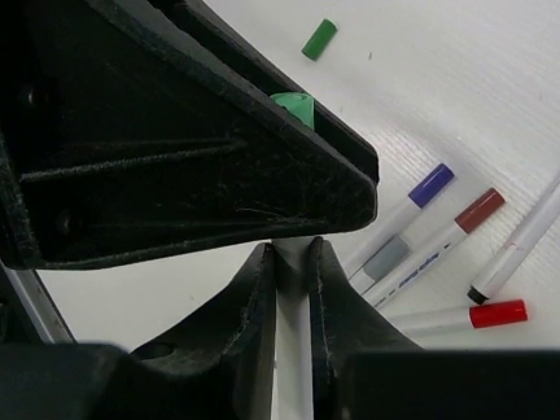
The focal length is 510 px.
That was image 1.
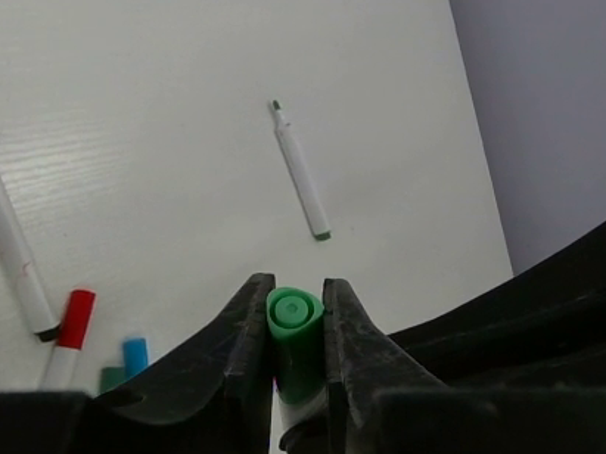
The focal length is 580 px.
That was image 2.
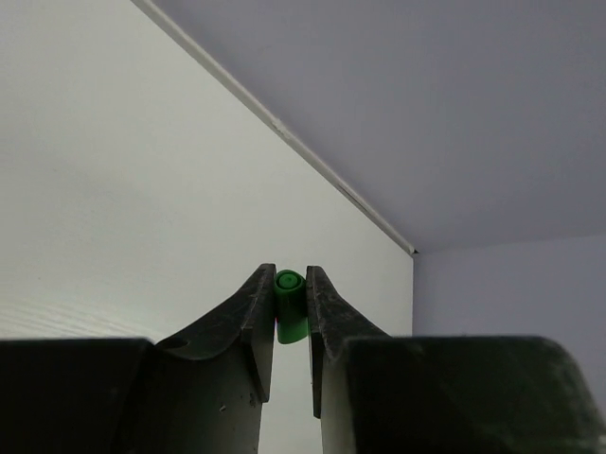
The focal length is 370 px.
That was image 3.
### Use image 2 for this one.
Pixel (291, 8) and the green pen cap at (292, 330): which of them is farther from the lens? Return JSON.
{"answer": "pixel (291, 8)"}

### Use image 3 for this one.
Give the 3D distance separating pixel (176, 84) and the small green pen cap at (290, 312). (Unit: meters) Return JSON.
{"answer_m": 0.373}

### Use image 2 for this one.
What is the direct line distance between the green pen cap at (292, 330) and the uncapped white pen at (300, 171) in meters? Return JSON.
{"answer_m": 0.325}

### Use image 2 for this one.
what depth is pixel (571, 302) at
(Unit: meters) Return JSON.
{"answer_m": 0.136}

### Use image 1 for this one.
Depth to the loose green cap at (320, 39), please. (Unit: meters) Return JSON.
{"answer_m": 0.373}

